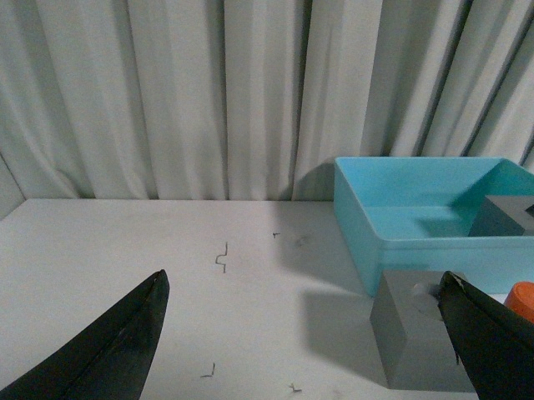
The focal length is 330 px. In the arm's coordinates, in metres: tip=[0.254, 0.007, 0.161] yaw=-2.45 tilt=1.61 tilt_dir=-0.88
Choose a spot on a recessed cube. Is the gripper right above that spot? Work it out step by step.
Recessed cube: pixel (397, 325)
Going straight down, the gripper lands: below the image
Error right in the image ≈ 0.123 m
Error up in the image ≈ 0.144 m
Image right, in the arm's axes = (cos(yaw), sin(yaw)) = (cos(-2.45), sin(-2.45)) = (-0.770, -0.638)
Image up, in the arm's axes = (-sin(yaw), cos(yaw)) = (0.638, -0.770)
Move = error right · image right + error up · image up = 0.123 · (-0.770, -0.638) + 0.144 · (0.638, -0.770) = (-0.003, -0.189) m
Goal = tip + move = (0.254, 0.007) + (-0.003, -0.189) = (0.251, -0.182) m
Distance to move = √((-0.003)² + (-0.189)²) = 0.189 m
Lined up (within 0.02 m)? 0.189 ≥ 0.02, so no
